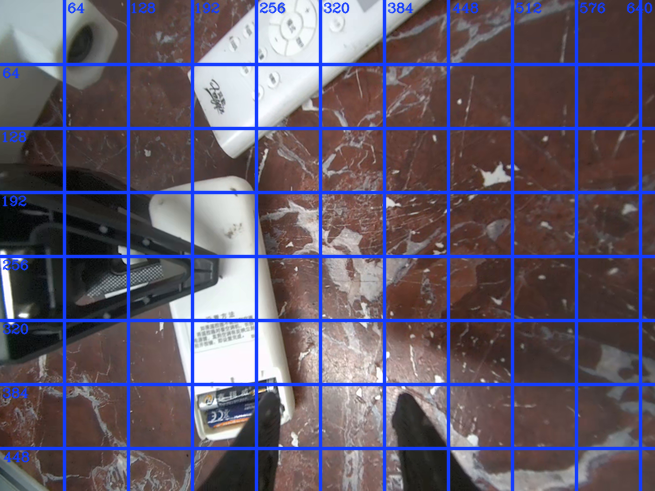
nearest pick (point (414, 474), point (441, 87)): Point (414, 474)
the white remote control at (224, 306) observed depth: 15 centimetres
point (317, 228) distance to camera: 16 centimetres
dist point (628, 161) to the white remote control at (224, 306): 20 centimetres
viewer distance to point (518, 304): 13 centimetres
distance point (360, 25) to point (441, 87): 5 centimetres
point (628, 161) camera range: 11 centimetres
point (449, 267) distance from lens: 14 centimetres
